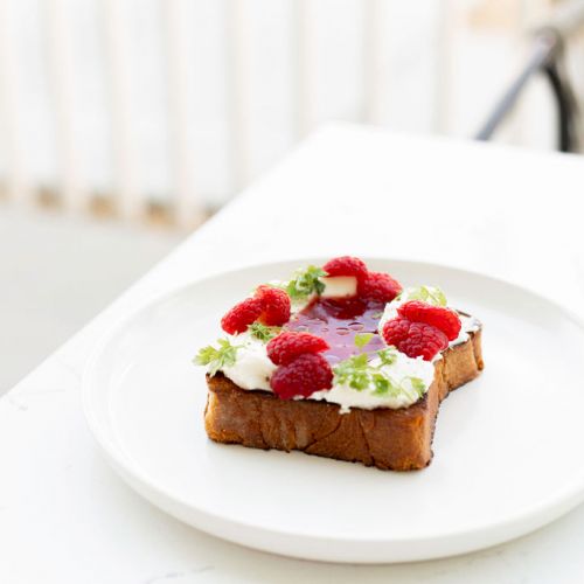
<question>How long is it, the white cream spread near [343, 394], in centimetres?</question>
<answer>~11.4 centimetres.</answer>
<question>Any idea how far the slice of toast near [335, 426] is from the fresh raspberry near [301, 376], in centimetres?</question>
<answer>~2.7 centimetres.</answer>
<question>Longest side of the fresh raspberry near [301, 376] — how long, in centimetres?</question>
<answer>~2.6 centimetres.</answer>
<question>How wide does the raspberry jam measure, in centimetres?</question>
<answer>~4.0 centimetres.</answer>
<question>Quick question, how long is the slice of toast, in centimetres?</question>
<answer>~12.1 centimetres.</answer>
